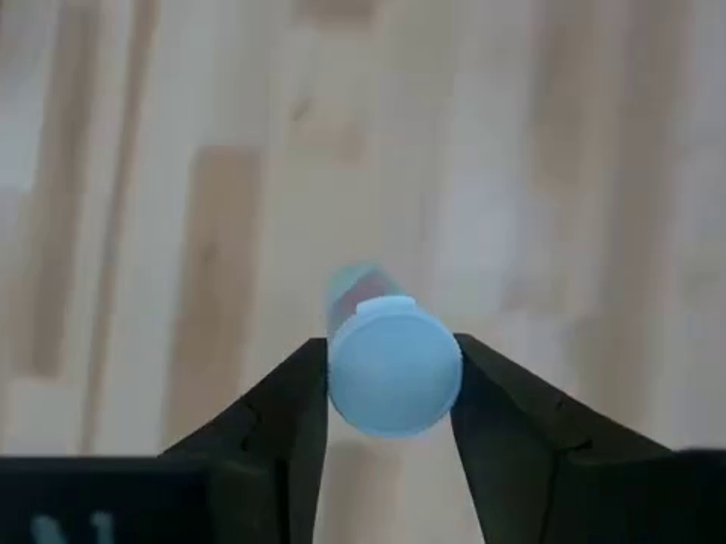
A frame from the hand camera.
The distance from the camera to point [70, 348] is 25.5 centimetres.
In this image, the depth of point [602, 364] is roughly 26.1 centimetres.
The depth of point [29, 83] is 25.9 centimetres.
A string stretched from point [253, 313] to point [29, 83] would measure 17.7 centimetres.
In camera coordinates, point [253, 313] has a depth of 25.8 centimetres.
